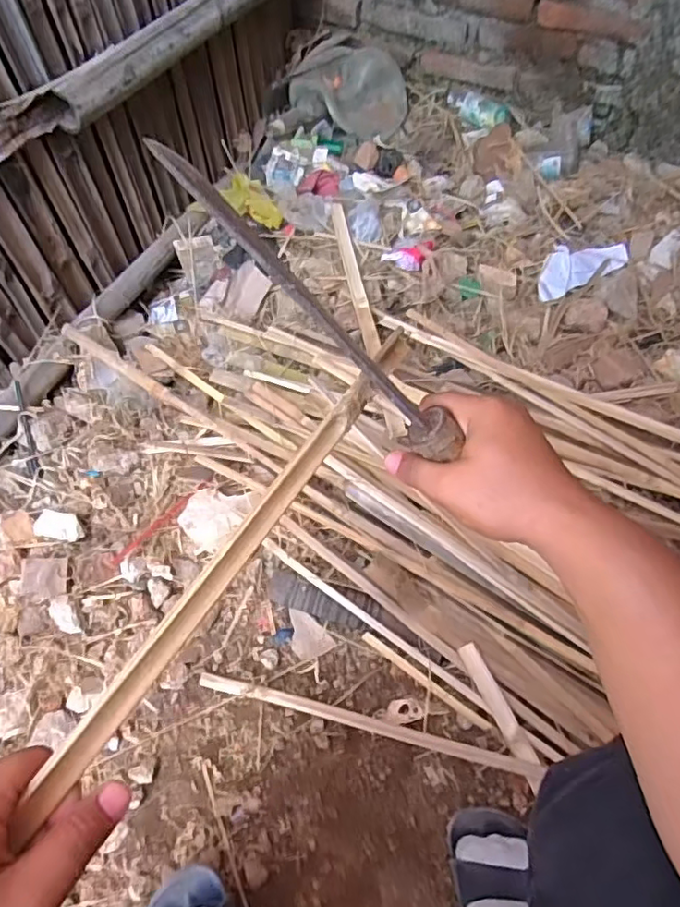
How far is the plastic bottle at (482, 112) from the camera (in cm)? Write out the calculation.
Edge pixels: (447, 95), (509, 122)
Physical size ≈ 14.7 cm
Size in the image = sqrt((509 - 447)^2 + (122 - 95)^2) = 68 px
Focal length ≈ 590 px
Depth = focal length * physical size / size in the image = 590 * 14.7 / 68 = 127.5 cm
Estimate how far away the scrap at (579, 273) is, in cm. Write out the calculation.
Edge pixels: (537, 289), (626, 246)
Physical size ≈ 17.9 cm
Size in the image = sqrt((626 - 537)^2 + (289 - 246)^2) = 99 px
Depth = focal length * physical size / size in the image = 590 * 17.9 / 99 = 106.7 cm
